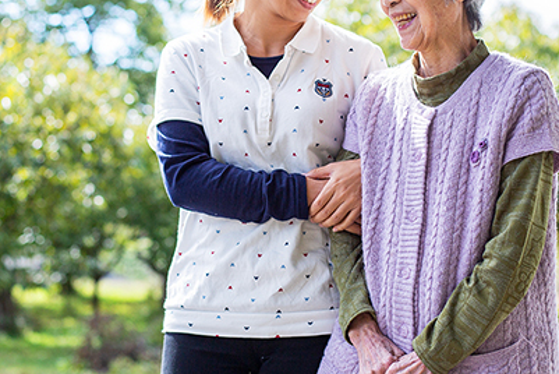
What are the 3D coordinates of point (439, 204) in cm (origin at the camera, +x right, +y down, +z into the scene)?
(24, 3, 125)

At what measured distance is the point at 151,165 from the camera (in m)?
7.34

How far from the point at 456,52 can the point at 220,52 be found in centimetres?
41

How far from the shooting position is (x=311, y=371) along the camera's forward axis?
138 cm

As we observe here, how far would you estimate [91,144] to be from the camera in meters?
6.74

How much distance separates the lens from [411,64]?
54.3 inches

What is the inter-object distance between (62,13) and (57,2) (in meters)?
0.26

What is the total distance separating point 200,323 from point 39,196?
5.40 m

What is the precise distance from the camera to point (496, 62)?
1.26 meters

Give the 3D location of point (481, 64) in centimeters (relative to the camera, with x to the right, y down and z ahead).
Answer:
(31, -19, 127)

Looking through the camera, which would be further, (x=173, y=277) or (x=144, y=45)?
(x=144, y=45)

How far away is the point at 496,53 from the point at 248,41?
44 centimetres

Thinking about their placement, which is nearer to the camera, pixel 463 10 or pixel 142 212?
pixel 463 10

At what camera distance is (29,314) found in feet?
41.7

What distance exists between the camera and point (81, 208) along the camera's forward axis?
680 centimetres

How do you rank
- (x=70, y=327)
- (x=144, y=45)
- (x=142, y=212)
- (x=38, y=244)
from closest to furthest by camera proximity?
(x=38, y=244), (x=142, y=212), (x=70, y=327), (x=144, y=45)

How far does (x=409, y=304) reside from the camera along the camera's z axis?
4.15ft

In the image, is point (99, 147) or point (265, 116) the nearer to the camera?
point (265, 116)

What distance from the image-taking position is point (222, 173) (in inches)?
51.9

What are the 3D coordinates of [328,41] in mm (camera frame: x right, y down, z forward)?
(89, -266, 1482)

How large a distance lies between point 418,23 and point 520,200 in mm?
325

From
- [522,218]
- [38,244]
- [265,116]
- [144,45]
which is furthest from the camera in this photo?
[144,45]

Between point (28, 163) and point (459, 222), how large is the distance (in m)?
5.56
